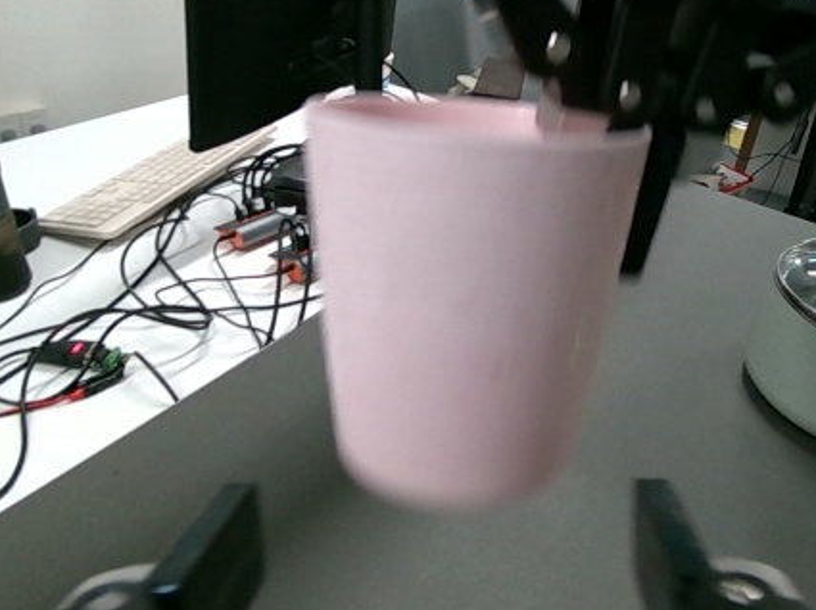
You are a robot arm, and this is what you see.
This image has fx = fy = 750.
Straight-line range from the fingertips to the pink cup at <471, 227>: 0.07 metres.
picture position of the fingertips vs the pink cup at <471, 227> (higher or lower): Lower.
